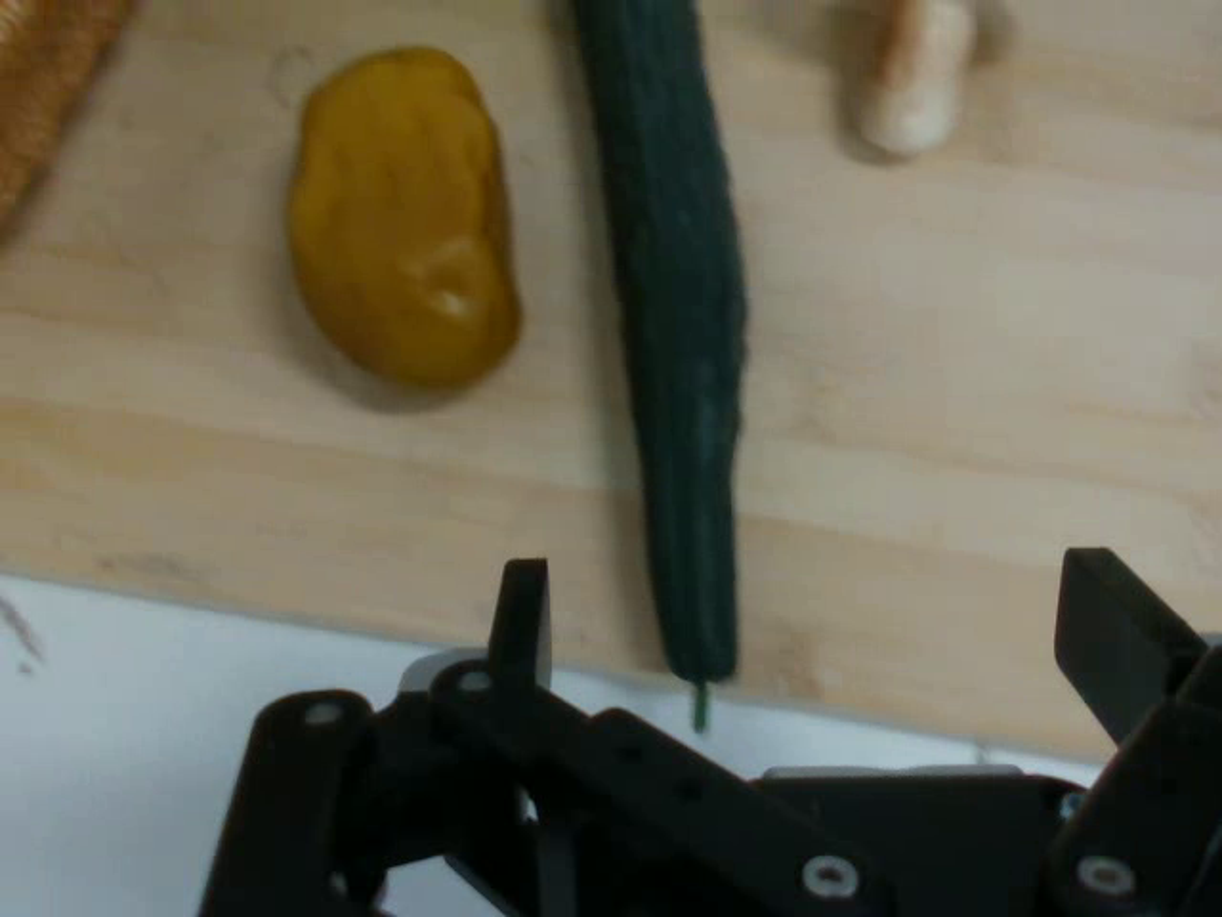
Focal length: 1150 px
1. In this image, is the yellow-brown potato-like vegetable near 396,201 narrower than 0.08 metres? Return a boolean.
True
2. From the camera, how far is the yellow-brown potato-like vegetable near 396,201, in m?
0.287 metres
3. Roughly how long would you say the yellow-brown potato-like vegetable near 396,201 is, in m?
0.088 metres
